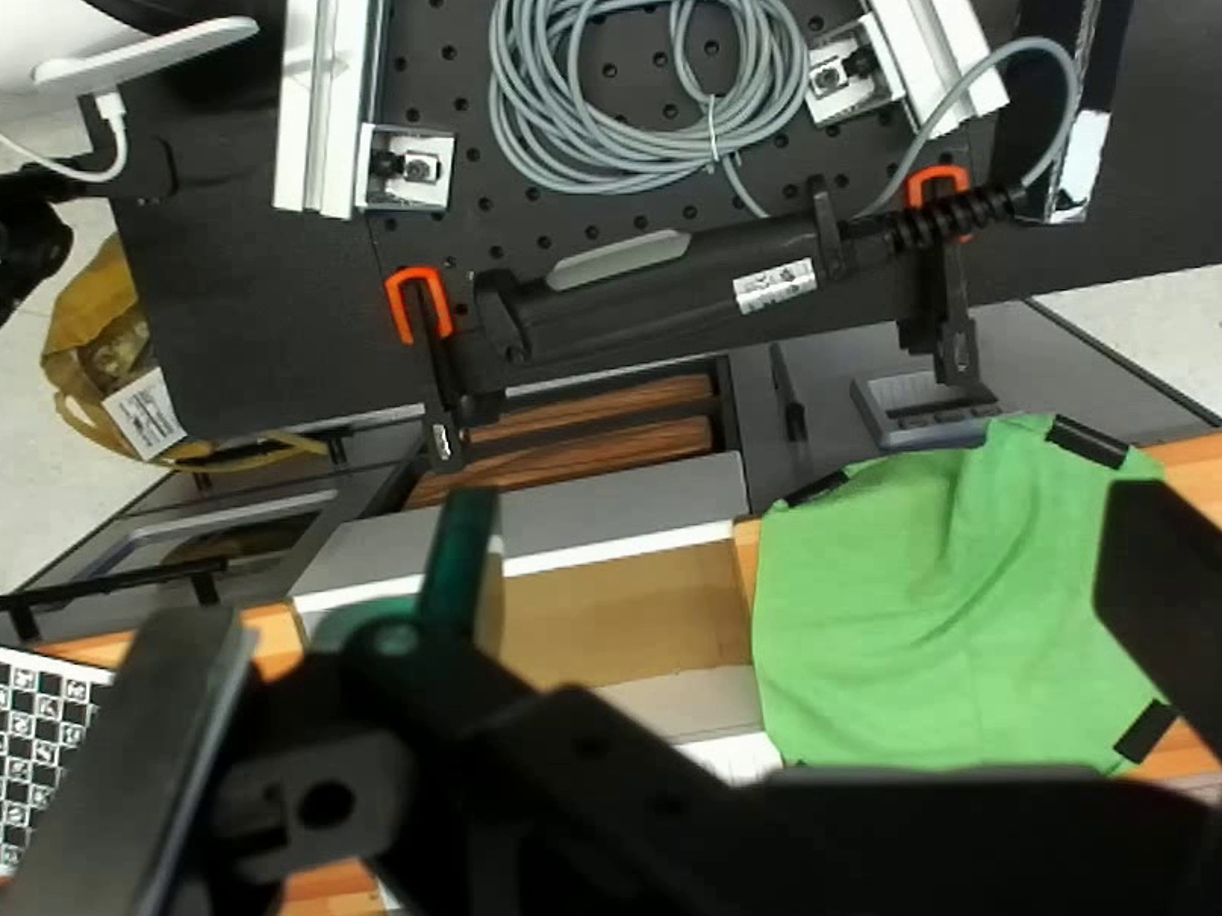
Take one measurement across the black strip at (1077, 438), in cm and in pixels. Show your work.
Actual span ≈ 5.1 cm
Opposite edges: (1051, 427), (1125, 459)
Span in the image = √((1125 − 1051)² + (459 − 427)²) = 81 px
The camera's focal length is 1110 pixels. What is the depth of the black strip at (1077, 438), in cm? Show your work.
Depth = focal length × actual span ÷ span in the image = 1110 × 5.1 ÷ 81 = 69.9 cm
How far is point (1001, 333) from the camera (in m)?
1.10
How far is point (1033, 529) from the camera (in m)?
0.77
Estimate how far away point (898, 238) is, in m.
0.65
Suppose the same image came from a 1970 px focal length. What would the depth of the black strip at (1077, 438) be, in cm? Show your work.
Depth = focal length × actual span ÷ span in the image = 1970 × 5.1 ÷ 81 = 124.0 cm
